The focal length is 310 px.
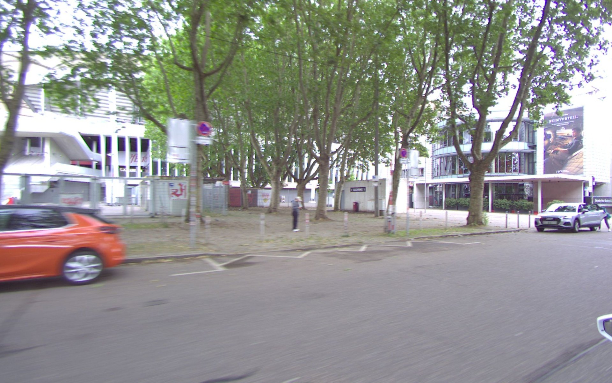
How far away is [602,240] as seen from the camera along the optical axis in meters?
11.7

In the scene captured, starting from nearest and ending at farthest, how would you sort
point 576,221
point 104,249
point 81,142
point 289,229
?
point 104,249 → point 289,229 → point 576,221 → point 81,142

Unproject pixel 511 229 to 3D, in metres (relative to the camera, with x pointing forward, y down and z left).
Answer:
(16.79, 1.84, -10.86)

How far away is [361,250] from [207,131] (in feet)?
19.1

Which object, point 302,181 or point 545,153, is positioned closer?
point 302,181

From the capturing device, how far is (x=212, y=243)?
9.84 metres

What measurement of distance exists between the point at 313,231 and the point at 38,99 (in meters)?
73.6

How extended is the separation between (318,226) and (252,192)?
3053cm

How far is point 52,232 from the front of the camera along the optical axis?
5554 mm

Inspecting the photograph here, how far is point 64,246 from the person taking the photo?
557 centimetres

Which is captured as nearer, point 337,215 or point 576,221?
point 576,221

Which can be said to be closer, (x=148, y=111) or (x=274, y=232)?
(x=274, y=232)

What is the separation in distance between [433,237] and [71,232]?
11680 mm

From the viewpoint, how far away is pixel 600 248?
9.78m

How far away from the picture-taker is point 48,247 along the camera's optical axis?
5488 mm

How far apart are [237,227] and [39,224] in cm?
976

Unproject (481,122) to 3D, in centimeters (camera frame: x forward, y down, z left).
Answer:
(1875, -410, -1037)

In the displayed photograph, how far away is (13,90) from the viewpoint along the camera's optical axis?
13894 millimetres

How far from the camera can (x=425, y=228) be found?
15.7 metres

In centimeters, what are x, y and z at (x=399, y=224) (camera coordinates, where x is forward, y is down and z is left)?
(1851, 171, -537)

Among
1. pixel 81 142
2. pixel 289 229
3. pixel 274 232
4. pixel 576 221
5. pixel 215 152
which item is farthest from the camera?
pixel 81 142

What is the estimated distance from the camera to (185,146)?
9.22 meters

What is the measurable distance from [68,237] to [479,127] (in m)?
20.0
